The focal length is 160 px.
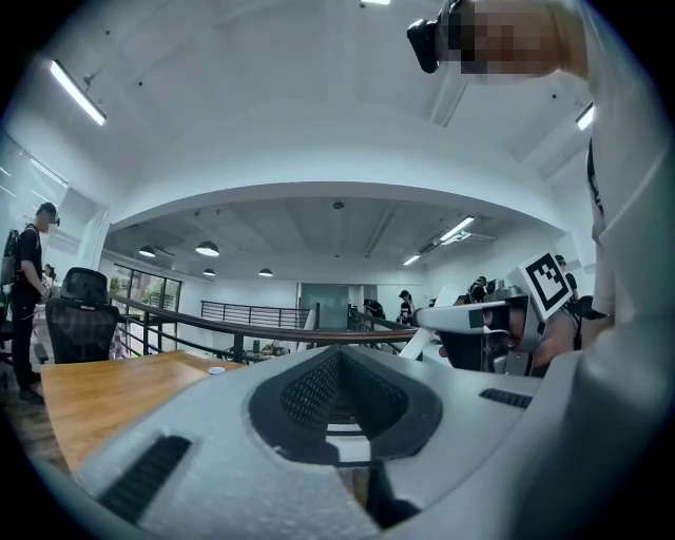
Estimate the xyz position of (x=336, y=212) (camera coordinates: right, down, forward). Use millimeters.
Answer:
(-34, -1573, 4308)

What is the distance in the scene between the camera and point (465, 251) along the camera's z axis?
4.975 metres

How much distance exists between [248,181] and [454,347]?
5.779ft

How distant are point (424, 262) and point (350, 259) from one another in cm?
372.4

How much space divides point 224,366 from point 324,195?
1.602m

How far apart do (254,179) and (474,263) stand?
6.505 meters

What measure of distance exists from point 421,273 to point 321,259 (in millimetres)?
5009

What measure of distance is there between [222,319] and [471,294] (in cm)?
1010.4

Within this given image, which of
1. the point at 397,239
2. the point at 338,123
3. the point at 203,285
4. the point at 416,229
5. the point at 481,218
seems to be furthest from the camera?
the point at 203,285

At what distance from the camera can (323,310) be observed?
24.191 ft

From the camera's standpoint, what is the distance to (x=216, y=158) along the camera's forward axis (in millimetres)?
1402

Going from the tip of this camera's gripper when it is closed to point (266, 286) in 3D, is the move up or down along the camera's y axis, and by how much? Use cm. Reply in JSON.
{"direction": "down", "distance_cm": 79.9}

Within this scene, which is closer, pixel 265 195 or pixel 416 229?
pixel 265 195

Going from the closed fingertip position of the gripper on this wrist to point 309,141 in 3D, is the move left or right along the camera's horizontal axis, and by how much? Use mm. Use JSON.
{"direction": "left", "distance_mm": 308}

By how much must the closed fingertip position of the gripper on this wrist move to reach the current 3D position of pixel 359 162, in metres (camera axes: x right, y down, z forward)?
(0.186, -1.038, 1.206)

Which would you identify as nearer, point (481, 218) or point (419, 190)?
point (419, 190)

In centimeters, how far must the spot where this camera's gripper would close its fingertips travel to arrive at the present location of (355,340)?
104.9

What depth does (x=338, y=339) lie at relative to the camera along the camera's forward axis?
1028mm

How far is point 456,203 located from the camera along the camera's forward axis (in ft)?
4.573

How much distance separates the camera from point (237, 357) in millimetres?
972

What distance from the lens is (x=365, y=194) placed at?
56.21 inches

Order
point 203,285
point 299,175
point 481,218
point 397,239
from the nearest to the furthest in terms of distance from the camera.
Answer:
point 299,175 → point 481,218 → point 397,239 → point 203,285

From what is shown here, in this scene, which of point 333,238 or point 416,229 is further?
point 333,238

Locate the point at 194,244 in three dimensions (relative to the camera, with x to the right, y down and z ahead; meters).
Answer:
(-6.212, -1.063, 5.483)

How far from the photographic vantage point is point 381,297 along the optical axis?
724.7 centimetres

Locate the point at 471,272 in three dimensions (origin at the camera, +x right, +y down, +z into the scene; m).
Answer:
(4.764, 0.142, 4.704)

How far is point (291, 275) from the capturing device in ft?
24.002
